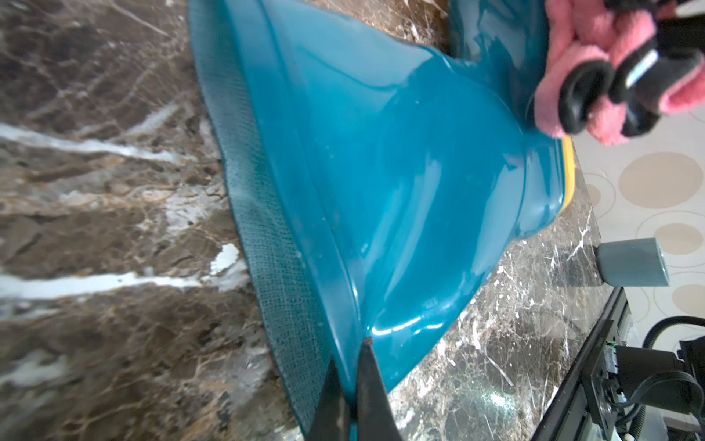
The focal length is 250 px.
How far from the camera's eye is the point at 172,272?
8.8cm

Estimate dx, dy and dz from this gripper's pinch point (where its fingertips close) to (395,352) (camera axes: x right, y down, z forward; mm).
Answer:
(24, 14, 33)

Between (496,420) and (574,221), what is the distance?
1.246 ft

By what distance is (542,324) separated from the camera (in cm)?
26.3

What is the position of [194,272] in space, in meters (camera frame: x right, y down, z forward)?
(-0.058, 0.018, 0.092)

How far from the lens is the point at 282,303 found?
10.1 cm

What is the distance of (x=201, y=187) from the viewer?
0.098 metres

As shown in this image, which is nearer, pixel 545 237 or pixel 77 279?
pixel 77 279

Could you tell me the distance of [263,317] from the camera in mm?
101

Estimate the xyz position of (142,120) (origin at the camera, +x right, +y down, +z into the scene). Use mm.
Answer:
(-77, -34, 91)

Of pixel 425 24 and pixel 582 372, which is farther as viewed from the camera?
pixel 582 372

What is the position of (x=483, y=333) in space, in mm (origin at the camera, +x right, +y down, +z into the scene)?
(106, 85, 195)

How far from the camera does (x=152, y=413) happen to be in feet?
0.257

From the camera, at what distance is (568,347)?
294 millimetres

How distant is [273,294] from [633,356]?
0.478 metres

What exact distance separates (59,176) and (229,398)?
0.290ft

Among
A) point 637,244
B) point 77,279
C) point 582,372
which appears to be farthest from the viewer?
point 637,244

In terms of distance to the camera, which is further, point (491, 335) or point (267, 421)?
point (491, 335)

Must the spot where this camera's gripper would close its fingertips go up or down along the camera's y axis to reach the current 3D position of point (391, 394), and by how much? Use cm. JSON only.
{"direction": "down", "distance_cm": 3.7}

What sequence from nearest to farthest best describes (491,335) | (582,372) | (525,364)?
(491,335) → (525,364) → (582,372)

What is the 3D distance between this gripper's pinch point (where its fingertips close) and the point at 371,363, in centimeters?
1.7

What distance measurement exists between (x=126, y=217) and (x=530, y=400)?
1.018 ft

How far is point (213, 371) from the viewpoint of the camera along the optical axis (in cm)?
8.9

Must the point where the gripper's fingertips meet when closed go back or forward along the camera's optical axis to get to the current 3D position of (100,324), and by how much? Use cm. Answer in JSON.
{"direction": "back", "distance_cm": 2.0}

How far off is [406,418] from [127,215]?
0.158 m

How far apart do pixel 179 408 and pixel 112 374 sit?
0.023m

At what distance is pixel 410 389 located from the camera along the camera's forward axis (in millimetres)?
141
